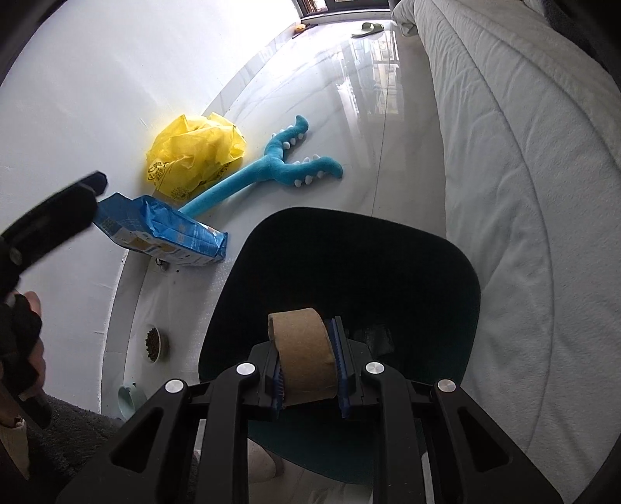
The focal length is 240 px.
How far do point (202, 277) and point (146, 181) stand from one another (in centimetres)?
42.1

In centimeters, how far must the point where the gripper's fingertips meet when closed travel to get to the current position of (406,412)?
7.9

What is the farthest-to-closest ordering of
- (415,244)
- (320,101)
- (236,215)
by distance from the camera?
1. (320,101)
2. (236,215)
3. (415,244)

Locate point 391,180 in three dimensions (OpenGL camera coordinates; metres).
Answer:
(0.191, 0.191, -0.520)

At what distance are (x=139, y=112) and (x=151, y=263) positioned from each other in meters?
0.533

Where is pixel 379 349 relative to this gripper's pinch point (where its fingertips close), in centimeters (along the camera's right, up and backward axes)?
(12.3, -12.0, -26.3)

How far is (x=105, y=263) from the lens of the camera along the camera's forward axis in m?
0.550

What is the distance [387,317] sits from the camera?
0.384m

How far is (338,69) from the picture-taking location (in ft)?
2.504

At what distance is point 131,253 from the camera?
24.87 inches

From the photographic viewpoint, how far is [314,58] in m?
0.859

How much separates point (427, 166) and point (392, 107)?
26.7 centimetres

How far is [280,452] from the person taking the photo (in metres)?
0.154

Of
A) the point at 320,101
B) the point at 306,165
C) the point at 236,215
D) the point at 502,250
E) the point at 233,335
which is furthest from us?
the point at 320,101

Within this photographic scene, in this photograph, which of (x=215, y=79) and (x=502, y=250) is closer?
(x=502, y=250)

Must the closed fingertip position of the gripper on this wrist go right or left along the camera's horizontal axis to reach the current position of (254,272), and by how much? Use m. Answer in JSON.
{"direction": "left", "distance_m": 0.057}

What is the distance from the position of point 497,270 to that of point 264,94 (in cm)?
107.9

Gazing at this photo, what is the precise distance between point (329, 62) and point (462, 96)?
0.991m

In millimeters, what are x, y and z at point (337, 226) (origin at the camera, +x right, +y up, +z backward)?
(24, 32, -216)

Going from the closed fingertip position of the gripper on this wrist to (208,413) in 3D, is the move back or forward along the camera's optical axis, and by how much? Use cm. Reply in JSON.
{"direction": "back", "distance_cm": 7.5}

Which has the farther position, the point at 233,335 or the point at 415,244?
the point at 233,335

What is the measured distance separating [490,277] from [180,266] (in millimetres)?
715

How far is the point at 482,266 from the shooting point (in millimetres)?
140

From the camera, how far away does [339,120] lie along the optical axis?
64.1 centimetres

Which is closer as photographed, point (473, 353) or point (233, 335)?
point (473, 353)

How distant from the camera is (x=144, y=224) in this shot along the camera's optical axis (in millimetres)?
356

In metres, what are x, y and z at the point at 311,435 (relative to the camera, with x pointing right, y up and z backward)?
(0.001, -0.177, -0.195)
